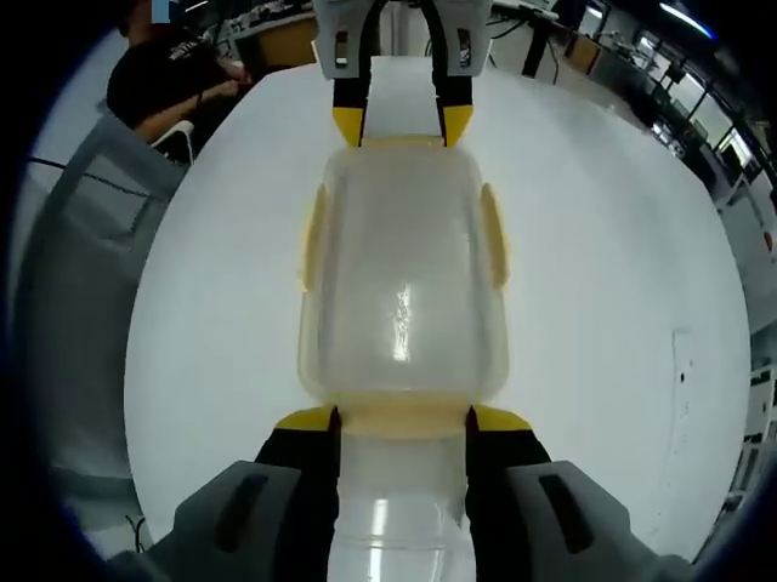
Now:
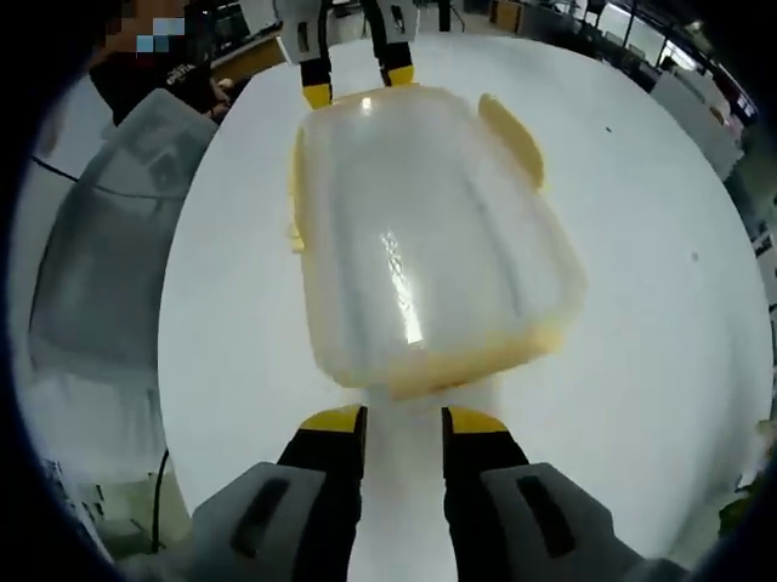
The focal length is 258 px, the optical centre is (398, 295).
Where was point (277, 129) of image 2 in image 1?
[224, 281]
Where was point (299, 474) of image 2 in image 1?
on the gripper
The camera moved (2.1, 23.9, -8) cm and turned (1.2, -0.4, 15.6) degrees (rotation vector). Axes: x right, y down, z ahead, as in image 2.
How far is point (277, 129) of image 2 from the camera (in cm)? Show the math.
Same point in image 1: (224, 281)
Lens distortion: too large to triangulate
Depth by eye ≈ 24.7 cm
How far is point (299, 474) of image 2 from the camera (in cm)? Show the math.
Same point in image 1: it moves with the camera, so can't triangulate
Depth by eye ≈ 5.8 cm
